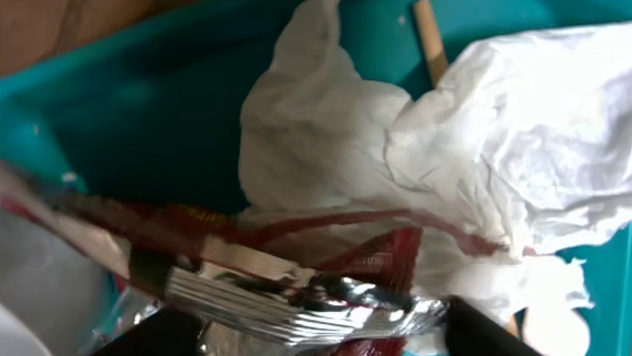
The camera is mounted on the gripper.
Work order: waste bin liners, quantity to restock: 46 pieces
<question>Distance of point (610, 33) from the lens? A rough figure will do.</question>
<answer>80 mm</answer>
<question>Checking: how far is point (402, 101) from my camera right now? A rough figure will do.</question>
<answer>90 mm</answer>
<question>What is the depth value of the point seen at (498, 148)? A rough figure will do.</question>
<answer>89 mm</answer>
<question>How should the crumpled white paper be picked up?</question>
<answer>Pinch a raised fold gently and lift slowly so the thin paper doesn't tear.</answer>
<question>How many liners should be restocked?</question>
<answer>The work order calls for 46 pieces.</answer>
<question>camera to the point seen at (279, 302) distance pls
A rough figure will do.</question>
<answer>80 mm</answer>
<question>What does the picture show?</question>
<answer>A teal container holds crumpled white paper, shiny red and silver wrappers and a thin wooden stick.</answer>
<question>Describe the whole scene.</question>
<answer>The view looks down into a teal bin or tray with what looks like litter in it. Crumpled white tissue-like paper fills much of the right side, with a thin wooden stick near the top and shiny silver and dark red wrapping in front. The image is blurry, and a brown surface shows at the top left.</answer>
